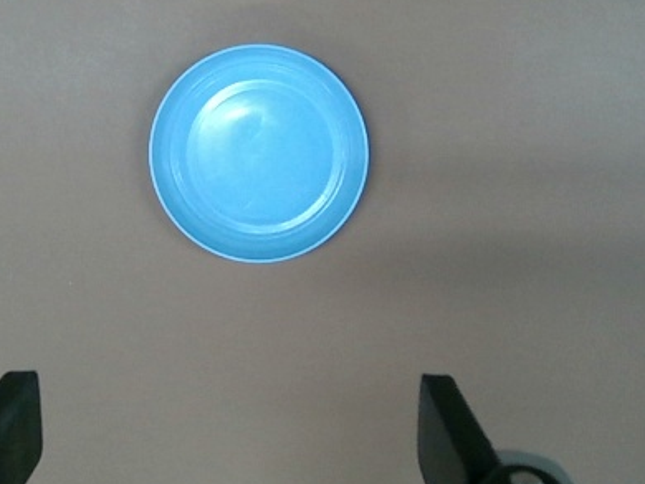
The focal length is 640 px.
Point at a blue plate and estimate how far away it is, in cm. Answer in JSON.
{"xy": [258, 136], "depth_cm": 60.2}
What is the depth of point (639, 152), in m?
0.597
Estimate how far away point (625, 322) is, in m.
0.614
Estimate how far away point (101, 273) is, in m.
0.625
